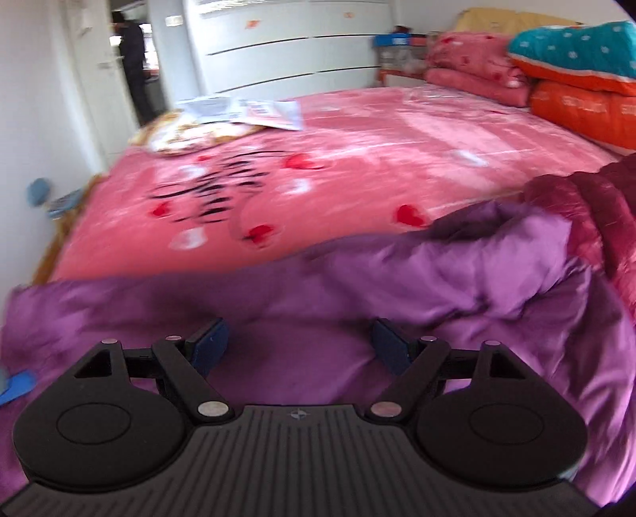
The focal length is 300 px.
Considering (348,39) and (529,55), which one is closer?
(529,55)

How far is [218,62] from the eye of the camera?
5.412 ft

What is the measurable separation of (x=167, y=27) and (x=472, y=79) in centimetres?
221.8

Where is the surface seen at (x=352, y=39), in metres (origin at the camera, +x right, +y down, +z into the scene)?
(0.298, -1.703, 1.813)

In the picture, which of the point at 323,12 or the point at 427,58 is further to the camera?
the point at 323,12

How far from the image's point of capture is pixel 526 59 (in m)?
0.67

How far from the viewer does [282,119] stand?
29.95 inches

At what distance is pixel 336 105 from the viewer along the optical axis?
975 mm

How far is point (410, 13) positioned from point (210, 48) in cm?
150.5

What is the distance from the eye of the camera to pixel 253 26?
1553 millimetres

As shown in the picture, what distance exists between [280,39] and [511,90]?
1.60 m

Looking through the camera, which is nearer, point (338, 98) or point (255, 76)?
point (338, 98)

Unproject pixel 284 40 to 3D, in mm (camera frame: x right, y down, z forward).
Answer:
(-213, -1565, 1686)

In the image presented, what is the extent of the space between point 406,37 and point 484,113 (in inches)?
51.81

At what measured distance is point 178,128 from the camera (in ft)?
2.16

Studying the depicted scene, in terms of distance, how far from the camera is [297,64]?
6.043 feet

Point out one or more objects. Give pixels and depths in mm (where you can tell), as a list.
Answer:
- pink blanket (318, 167)
- purple garment (437, 271)
- patterned pillow (179, 135): 634 mm
- person (135, 60): 1570 mm
- white wardrobe (278, 40): 1677 mm

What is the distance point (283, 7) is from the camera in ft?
4.95
